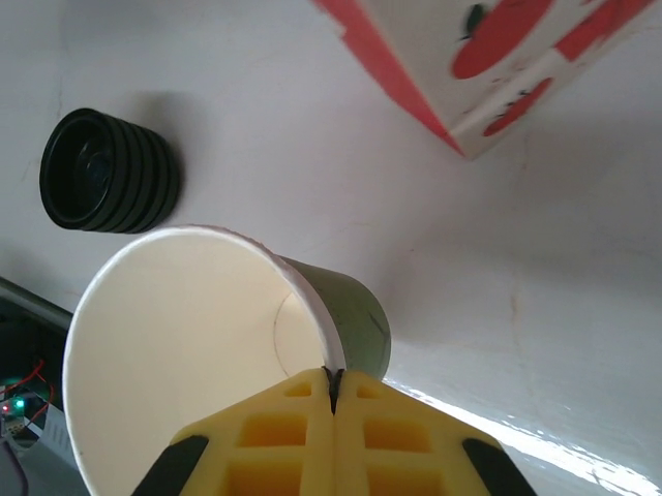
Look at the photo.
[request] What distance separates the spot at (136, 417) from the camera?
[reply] Roughly 5.2 inches.
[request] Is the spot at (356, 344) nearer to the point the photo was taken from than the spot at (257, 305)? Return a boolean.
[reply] True
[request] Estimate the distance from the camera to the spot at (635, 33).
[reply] Depth: 7.8 inches.
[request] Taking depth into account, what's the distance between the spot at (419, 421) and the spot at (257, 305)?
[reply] 4.7 inches or so.
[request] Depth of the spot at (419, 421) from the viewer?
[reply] Its depth is about 2.7 inches.
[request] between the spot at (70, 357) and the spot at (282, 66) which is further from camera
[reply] The spot at (282, 66) is more distant.
